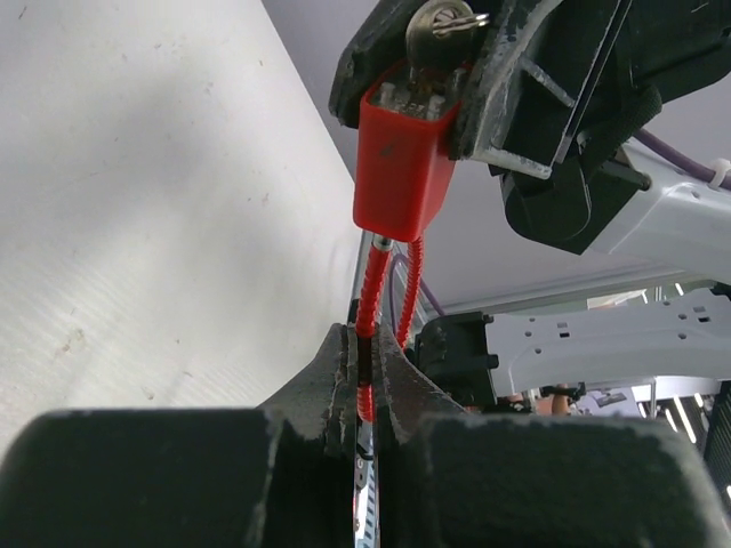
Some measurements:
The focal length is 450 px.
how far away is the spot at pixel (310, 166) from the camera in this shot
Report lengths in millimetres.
483 millimetres.
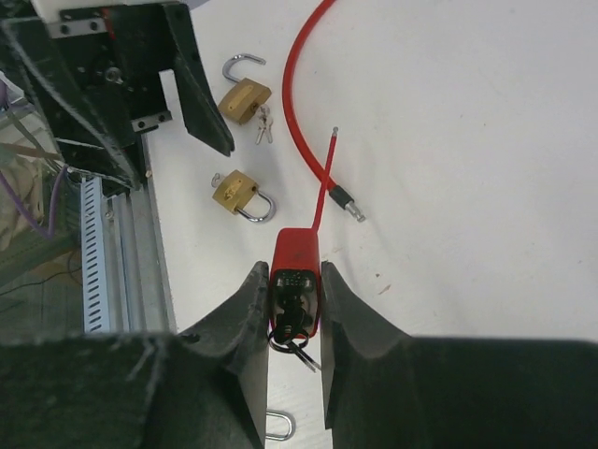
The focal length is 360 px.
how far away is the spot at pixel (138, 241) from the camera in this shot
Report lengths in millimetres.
485 millimetres.
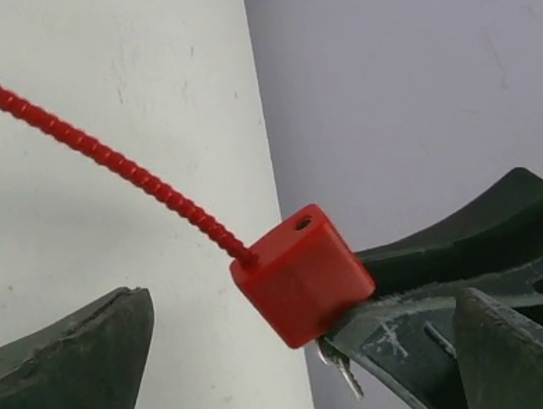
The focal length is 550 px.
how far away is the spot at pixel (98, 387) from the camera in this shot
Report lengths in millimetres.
115 millimetres.
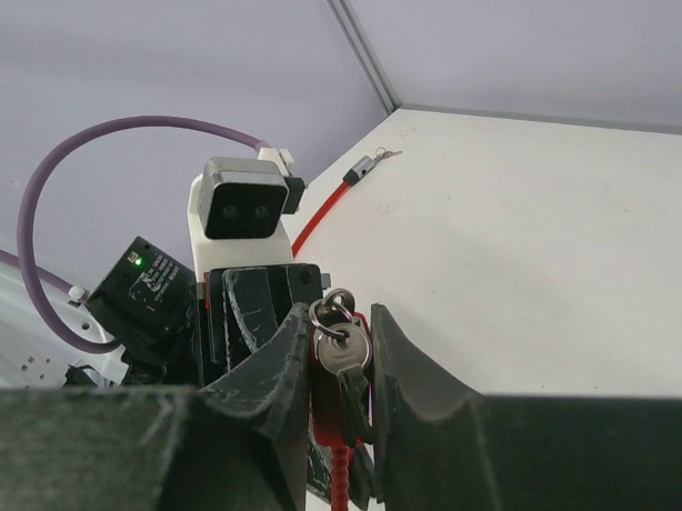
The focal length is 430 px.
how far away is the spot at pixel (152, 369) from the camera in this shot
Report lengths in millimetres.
305 millimetres.
